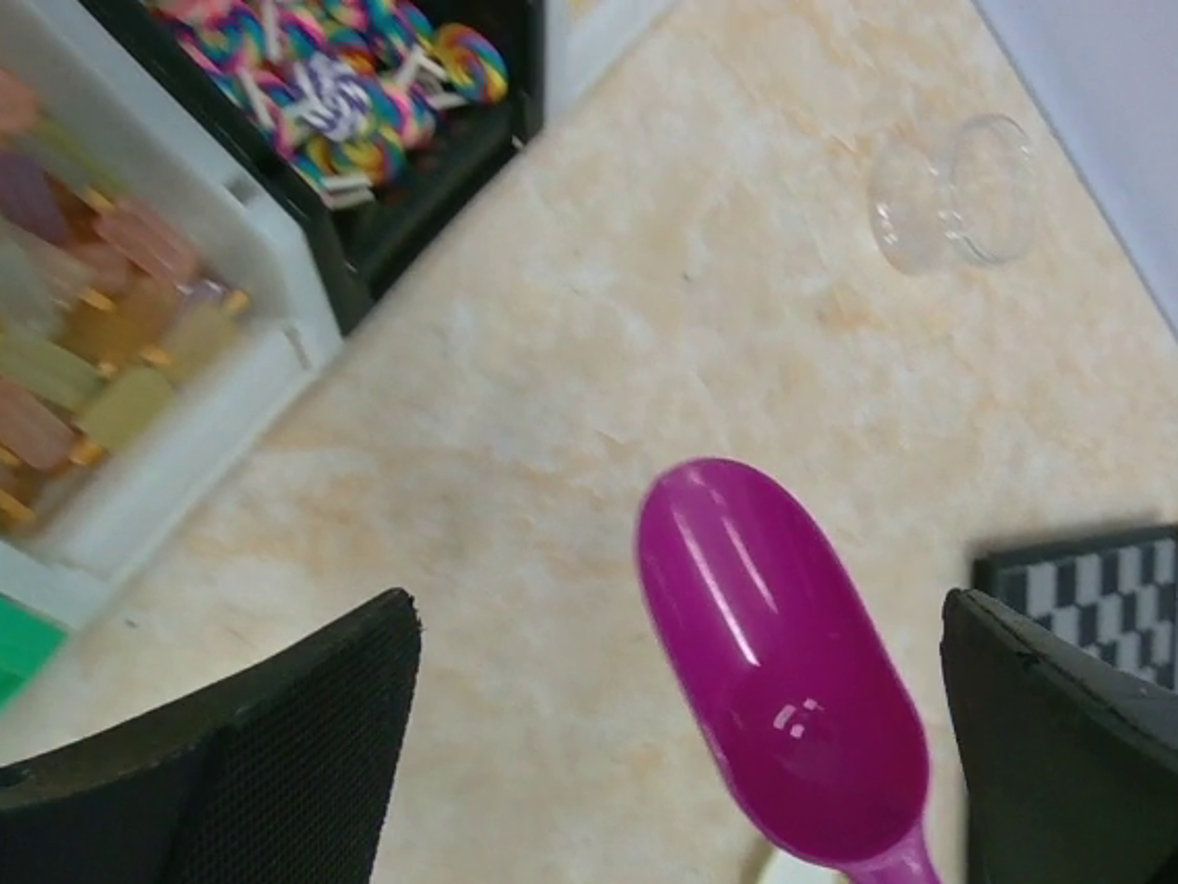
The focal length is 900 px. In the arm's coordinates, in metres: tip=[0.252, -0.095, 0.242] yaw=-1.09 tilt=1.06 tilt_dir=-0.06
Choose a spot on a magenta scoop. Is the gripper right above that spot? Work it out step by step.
Magenta scoop: at (803, 706)
Spot straight below the gripper: (252, 539)
Error right in the picture ≈ 0.096 m
Error up in the picture ≈ -0.042 m
Picture right, in the arm's axes = (cos(yaw), sin(yaw)) = (cos(-1.09), sin(-1.09)) = (0.462, -0.887)
Picture up, in the arm's axes = (-sin(yaw), cos(yaw)) = (0.887, 0.462)
Move = error right × picture right + error up × picture up = 0.096 × (0.462, -0.887) + (-0.042) × (0.887, 0.462) = (0.007, -0.105) m
New position = tip + move = (0.252, -0.095) + (0.007, -0.105) = (0.259, -0.200) m
Distance to move = √(0.007² + (-0.105)²) = 0.105 m
Lined up (within 0.02 m)? 0.105 ≥ 0.02, so no
